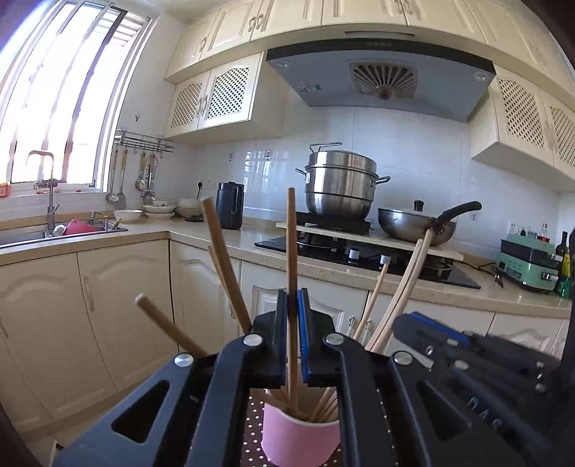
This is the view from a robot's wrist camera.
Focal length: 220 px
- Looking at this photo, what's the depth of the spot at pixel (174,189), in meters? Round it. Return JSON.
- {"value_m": 1.41}
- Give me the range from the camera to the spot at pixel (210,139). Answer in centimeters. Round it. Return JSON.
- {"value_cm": 129}
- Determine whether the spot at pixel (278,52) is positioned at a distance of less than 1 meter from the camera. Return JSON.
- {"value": true}
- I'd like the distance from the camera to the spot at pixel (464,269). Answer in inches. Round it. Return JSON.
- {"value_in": 27}
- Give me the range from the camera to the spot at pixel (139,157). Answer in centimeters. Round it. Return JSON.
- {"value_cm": 110}
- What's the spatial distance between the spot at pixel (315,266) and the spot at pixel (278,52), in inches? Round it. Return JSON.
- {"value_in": 32}
